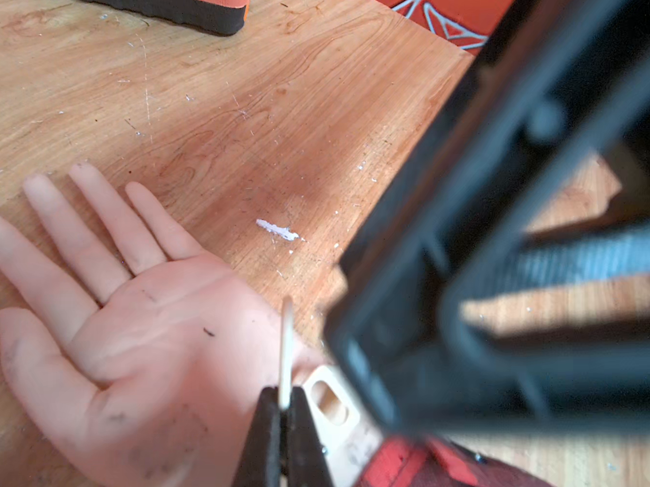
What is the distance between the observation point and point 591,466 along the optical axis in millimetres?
200

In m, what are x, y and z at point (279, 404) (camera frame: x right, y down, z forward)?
(-0.013, 0.039, 0.089)

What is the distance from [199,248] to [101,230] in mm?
55

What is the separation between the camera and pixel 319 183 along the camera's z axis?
0.778 ft

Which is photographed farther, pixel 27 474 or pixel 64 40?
pixel 64 40

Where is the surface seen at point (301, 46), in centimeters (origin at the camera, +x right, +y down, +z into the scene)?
(-2.5, -19.0, 32.2)

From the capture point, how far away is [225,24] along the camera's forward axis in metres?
0.278

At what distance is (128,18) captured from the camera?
0.853ft

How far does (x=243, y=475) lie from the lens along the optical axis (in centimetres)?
6.6

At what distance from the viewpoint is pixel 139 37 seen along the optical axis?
25.4 centimetres

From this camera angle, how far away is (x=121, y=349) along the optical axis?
0.123 meters

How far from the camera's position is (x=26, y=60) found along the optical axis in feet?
0.669

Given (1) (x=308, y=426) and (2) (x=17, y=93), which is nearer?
(1) (x=308, y=426)

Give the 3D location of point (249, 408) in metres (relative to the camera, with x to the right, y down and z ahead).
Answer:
(-0.028, 0.056, 0.120)

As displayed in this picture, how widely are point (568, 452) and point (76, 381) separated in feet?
0.793

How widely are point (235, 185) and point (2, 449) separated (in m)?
0.160

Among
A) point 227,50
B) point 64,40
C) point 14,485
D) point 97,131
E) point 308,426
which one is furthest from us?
point 227,50

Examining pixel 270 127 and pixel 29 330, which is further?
pixel 270 127

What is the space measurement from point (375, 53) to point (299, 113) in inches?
5.96

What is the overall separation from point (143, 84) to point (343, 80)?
18.2cm

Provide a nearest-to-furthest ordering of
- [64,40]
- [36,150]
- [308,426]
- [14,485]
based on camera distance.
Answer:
[308,426] < [14,485] < [36,150] < [64,40]

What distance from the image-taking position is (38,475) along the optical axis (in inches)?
4.61

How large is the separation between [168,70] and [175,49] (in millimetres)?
29
